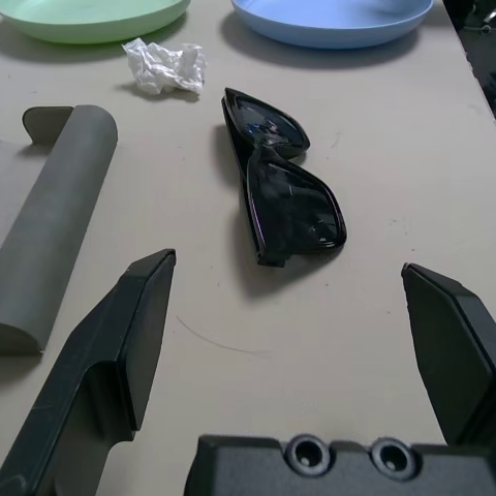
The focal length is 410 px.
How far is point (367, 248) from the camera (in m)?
0.210
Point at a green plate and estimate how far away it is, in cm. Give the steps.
Pixel: (56, 26)
Edge pixels: (7, 21), (172, 21)
Apparent size = 172 − 7 = 165 px
Real size ≈ 14.0 cm
Depth = focal length × real size ÷ apparent size = 410 × 14.0 ÷ 165 = 34.8 cm
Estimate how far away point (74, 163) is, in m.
0.211
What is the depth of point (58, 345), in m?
0.171
